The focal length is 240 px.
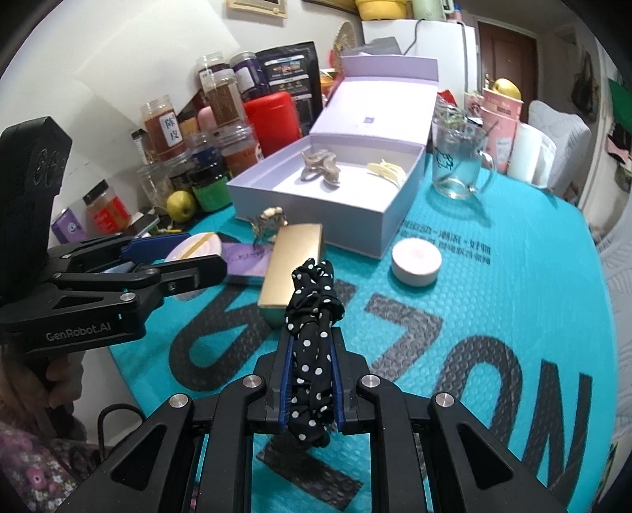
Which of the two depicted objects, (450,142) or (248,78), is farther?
(248,78)

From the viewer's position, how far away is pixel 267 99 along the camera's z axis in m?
0.358

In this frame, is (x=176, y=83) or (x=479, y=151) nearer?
(x=479, y=151)

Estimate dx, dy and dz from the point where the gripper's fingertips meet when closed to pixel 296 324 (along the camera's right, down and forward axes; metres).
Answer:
(-0.008, -0.011, -0.019)

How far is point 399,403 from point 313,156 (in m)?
0.393

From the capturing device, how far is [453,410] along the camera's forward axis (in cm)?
5.5

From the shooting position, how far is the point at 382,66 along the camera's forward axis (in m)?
0.381

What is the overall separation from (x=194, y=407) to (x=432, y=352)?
0.569ft

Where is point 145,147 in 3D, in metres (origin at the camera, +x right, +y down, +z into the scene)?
(-0.321, -0.236, 0.346)

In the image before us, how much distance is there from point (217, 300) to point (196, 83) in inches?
17.75

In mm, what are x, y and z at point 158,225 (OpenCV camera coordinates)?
(-293, -84, 399)

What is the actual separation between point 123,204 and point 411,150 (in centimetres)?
55.9

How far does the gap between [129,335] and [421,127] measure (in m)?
0.453

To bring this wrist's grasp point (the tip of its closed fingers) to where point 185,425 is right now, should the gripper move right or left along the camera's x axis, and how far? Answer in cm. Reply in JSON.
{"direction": "left", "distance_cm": 3.7}

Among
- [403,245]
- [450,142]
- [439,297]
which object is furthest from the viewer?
[450,142]

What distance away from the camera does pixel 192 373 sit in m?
0.184

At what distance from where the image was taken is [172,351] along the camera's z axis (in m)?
0.202

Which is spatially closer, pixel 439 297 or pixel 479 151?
pixel 439 297

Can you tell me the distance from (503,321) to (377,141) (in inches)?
13.14

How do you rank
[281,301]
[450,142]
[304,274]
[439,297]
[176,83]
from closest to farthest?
[304,274] < [281,301] < [439,297] < [450,142] < [176,83]

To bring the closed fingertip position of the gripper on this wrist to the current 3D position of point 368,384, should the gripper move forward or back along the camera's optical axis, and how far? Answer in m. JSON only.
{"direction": "back", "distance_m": 0.057}

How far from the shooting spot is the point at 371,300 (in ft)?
0.703

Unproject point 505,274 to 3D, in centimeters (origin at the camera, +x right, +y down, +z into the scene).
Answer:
(21.2, 0.6, 20.3)

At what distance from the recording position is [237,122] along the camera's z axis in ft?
1.153

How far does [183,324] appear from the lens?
8.83 inches

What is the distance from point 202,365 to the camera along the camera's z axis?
189 mm

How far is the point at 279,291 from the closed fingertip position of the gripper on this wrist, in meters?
0.069
